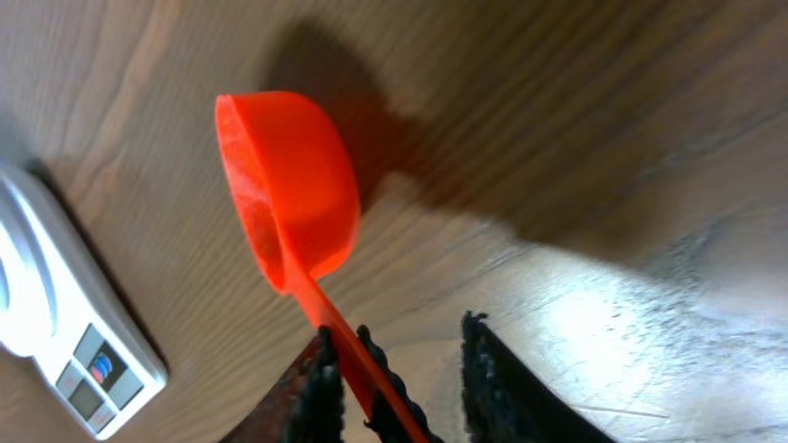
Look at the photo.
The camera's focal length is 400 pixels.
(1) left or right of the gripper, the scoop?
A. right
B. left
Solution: B. left
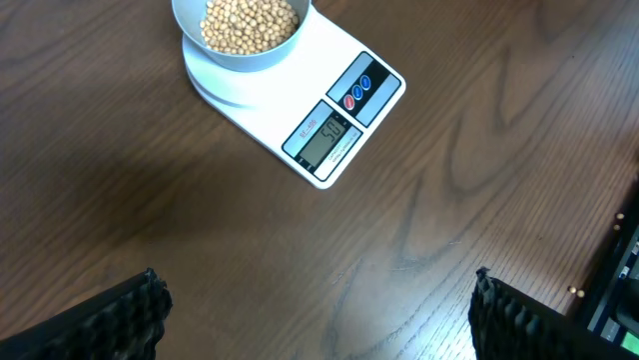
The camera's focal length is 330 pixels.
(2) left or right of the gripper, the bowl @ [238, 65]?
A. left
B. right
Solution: A. left
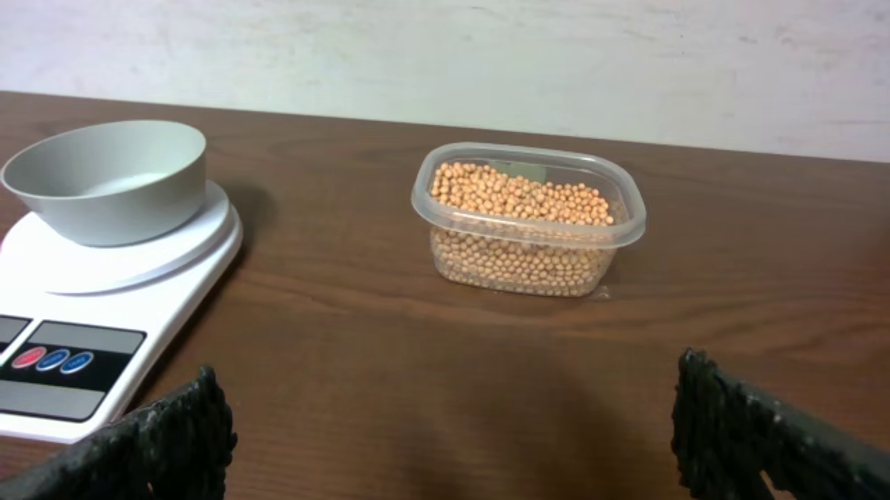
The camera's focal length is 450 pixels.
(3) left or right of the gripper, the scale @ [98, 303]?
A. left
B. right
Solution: A. left
